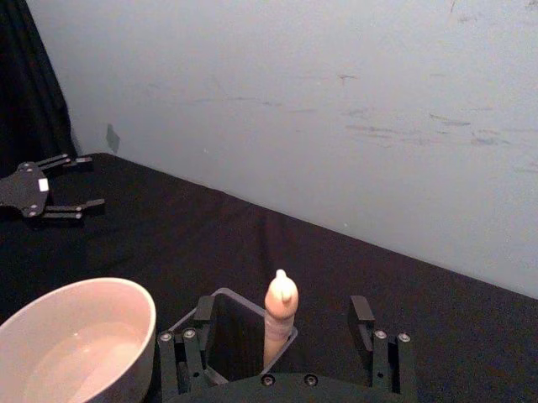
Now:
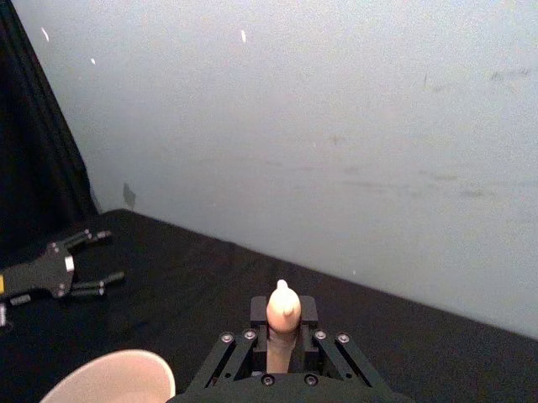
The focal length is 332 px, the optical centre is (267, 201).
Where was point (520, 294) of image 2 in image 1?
[517, 250]
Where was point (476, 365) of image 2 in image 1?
[465, 316]
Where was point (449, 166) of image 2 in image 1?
[464, 110]
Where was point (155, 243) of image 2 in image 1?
[138, 186]
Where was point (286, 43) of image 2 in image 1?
out of view
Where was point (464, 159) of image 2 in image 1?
[482, 103]
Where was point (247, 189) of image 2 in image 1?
[242, 132]
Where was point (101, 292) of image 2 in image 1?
[78, 217]
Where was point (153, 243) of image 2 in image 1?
[136, 187]
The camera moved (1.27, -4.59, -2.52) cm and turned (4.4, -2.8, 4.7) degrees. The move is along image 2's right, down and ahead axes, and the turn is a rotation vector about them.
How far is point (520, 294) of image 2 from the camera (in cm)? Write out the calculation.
Same point in image 1: (517, 250)
Lens distortion: small
Corrected for the turn = (517, 250) rotated by (-4.4, 2.8, -4.7) degrees = (551, 256)
Disparity in y = 256 - 294 = -38 px
Pixels from centre = 256 - 201 = 55 px
Depth = (focal length * move down - pixels from centre * move ahead) / disparity = (332 * (-4.59) - 55 * (-2.52)) / (-38) = (-1523.88 - (-138.6)) / (-38) = -1385.28 / (-38) = 36.5 cm
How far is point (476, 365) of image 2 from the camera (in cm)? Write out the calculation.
Same point in image 1: (465, 316)
Lens distortion: small
Corrected for the turn = (465, 316) rotated by (-4.4, 2.8, -4.7) degrees = (504, 331)
Disparity in y = 331 - 365 = -34 px
Pixels from centre = 331 - 201 = 130 px
Depth = (focal length * move down - pixels from centre * move ahead) / disparity = (332 * (-4.59) - 130 * (-2.52)) / (-34) = (-1523.88 - (-327.6)) / (-34) = -1196.28 / (-34) = 35.2 cm
